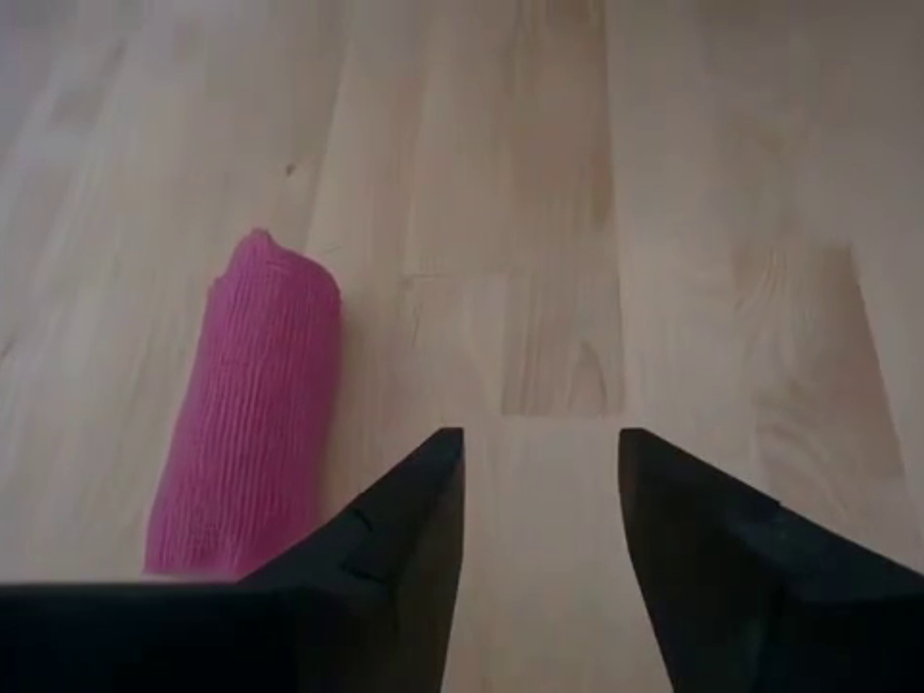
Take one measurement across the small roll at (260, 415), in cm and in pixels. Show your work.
Physical span ≈ 4.6 cm
Edges: (186, 396), (325, 433)
Span in the image = √((325 - 186)² + (433 - 396)²) = 144 px
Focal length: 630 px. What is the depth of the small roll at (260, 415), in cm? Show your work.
Distance from the camera = focal length · physical span / span in the image = 630 · 4.6 / 144 = 20.1 cm
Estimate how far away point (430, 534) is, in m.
0.073
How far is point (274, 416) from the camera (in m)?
0.199
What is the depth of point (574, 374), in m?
0.227
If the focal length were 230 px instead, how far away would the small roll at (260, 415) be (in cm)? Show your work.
Distance from the camera = focal length · physical span / span in the image = 230 · 4.6 / 144 = 7.3 cm
